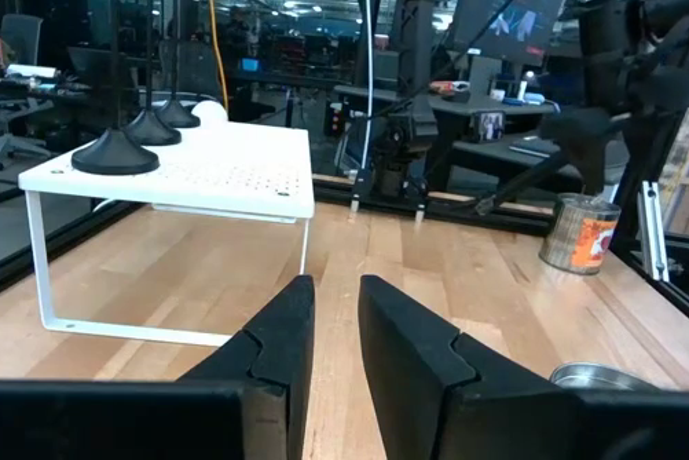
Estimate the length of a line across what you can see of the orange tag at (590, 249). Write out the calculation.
Physical size ≈ 6.2 cm
Edge pixels: (586, 265), (599, 221)
Size in pixels = √((599 − 586)² + (265 − 221)²) = 46 px
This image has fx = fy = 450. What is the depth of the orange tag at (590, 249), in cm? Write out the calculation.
Distance = focal length × physical size ÷ size in pixels = 450 × 6.2 ÷ 46 = 60.7 cm
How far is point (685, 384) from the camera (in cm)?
39.0
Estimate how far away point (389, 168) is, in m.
0.724
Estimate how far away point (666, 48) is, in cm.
45.8
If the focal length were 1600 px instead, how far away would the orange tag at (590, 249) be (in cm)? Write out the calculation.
Distance = focal length × physical size ÷ size in pixels = 1600 × 6.2 ÷ 46 = 215.7 cm
